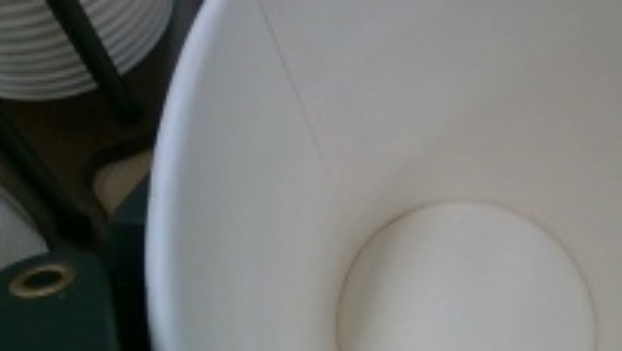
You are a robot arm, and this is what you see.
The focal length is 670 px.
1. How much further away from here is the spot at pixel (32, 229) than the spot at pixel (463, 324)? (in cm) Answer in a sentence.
It's 5.3 cm farther away.
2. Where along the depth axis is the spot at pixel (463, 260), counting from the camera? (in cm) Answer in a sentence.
The spot at pixel (463, 260) sits about 13.2 cm away.
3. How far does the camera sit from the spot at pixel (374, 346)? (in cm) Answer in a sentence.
I'd estimate 13.5 cm.
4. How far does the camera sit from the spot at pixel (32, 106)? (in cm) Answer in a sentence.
I'd say 21.1 cm.
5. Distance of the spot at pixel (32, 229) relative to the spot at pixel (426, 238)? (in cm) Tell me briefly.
Straight line: 10.5 cm.
